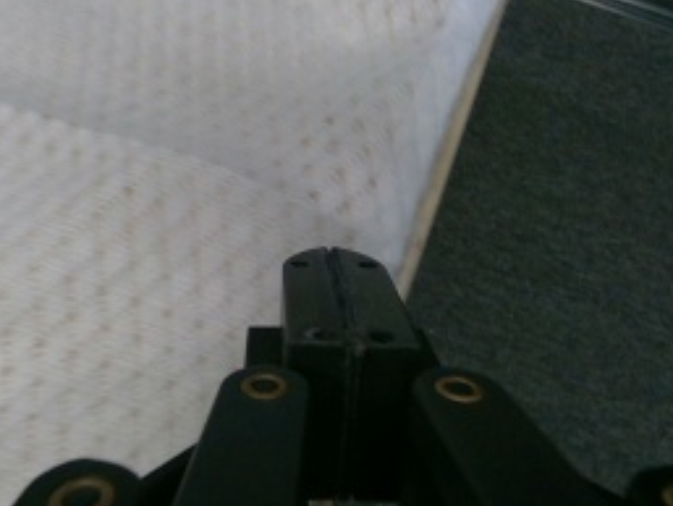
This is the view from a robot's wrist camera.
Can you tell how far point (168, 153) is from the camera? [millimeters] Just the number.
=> 125
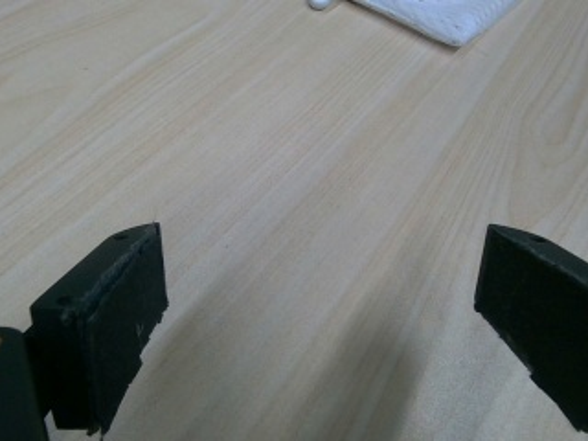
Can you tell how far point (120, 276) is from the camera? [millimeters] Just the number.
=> 71
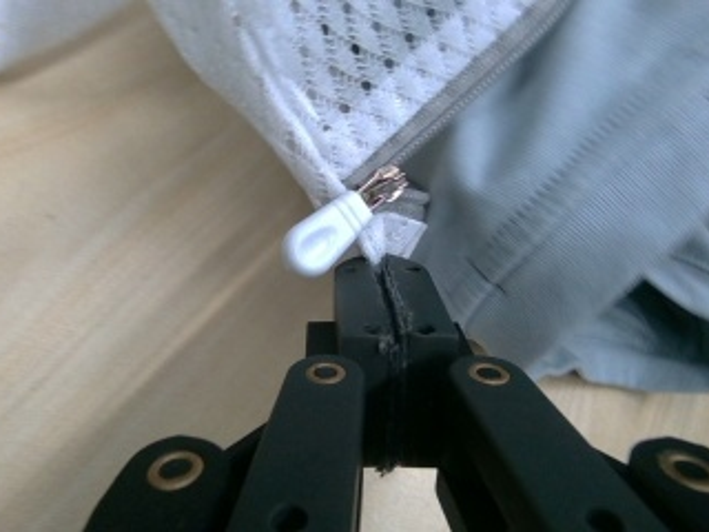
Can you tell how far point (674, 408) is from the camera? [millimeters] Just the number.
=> 174
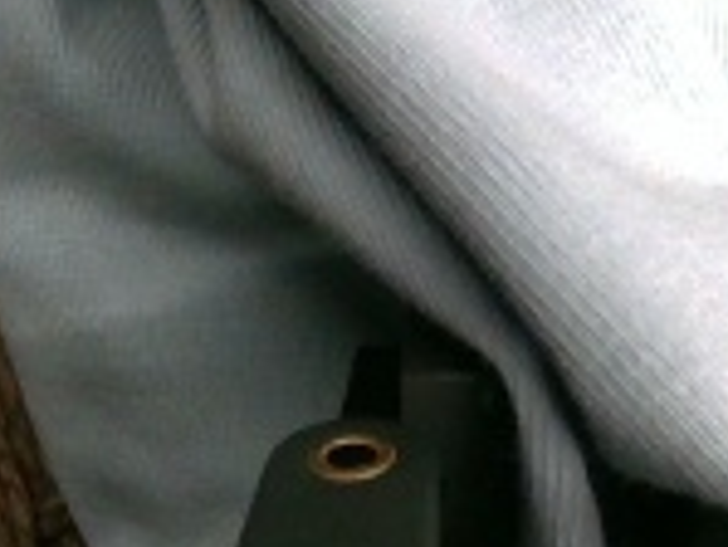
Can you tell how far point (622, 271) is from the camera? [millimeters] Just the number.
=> 73
